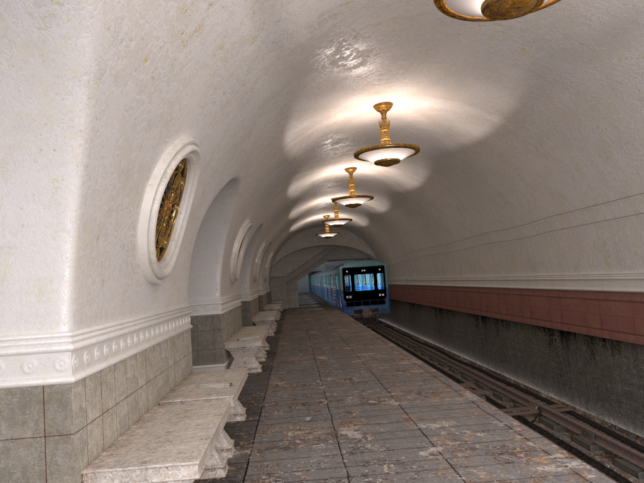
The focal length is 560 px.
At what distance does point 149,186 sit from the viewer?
4.01 metres

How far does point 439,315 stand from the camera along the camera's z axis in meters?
17.5

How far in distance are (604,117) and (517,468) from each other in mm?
4391

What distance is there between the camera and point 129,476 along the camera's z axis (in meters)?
2.91

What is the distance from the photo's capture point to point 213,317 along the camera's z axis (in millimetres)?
8831

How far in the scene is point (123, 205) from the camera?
3596 mm

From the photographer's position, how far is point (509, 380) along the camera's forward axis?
11848mm

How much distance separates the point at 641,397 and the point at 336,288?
20.3m

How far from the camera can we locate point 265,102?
6023 millimetres

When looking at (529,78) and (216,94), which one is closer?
(216,94)

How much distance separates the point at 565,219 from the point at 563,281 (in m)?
1.13

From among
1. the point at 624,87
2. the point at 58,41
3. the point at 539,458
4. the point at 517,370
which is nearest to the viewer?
the point at 58,41

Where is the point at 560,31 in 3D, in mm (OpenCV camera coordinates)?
(2402, -2111, 5614)

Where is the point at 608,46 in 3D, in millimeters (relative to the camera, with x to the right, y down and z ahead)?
(2812, -1911, 5475)

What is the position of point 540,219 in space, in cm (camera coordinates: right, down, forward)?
(370, -37, 944)

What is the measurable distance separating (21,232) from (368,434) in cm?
339

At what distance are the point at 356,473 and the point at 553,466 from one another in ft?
4.52

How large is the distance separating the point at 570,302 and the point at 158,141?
24.3 feet

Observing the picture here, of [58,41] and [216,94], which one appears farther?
[216,94]

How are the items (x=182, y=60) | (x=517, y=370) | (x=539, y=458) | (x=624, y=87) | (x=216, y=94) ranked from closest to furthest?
(x=182, y=60) < (x=539, y=458) < (x=216, y=94) < (x=624, y=87) < (x=517, y=370)

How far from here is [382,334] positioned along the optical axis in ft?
77.0

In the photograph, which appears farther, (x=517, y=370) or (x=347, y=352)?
(x=517, y=370)

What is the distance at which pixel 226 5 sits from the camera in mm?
3619
